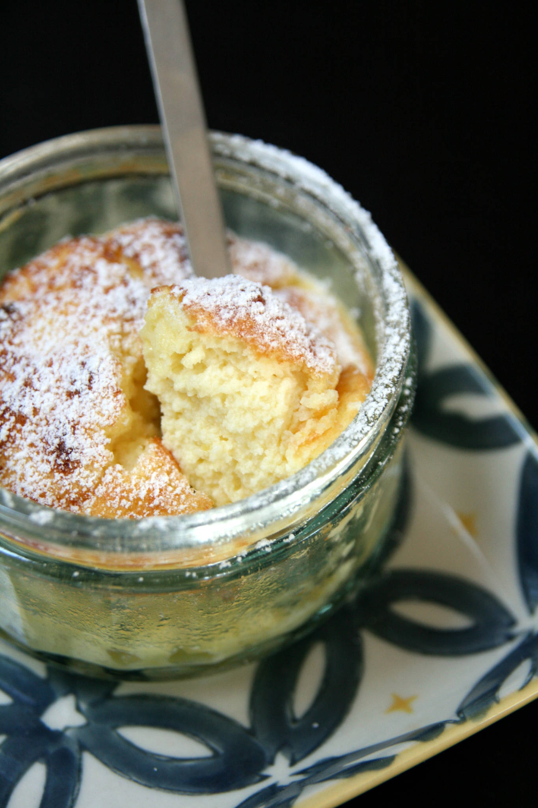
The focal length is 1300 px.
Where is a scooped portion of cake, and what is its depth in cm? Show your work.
Pixel: (248, 379)
Opposite edges: (174, 285), (311, 458)
Size in the image = sqrt((311 - 174)**2 + (458 - 285)**2) = 221 px
Physical size ~ 3.8 cm
Depth = focal length * physical size / size in the image = 1300 * 3.8 / 221 = 22.4 cm
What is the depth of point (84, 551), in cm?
20.6
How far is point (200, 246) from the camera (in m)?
0.252
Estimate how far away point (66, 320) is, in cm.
23.8
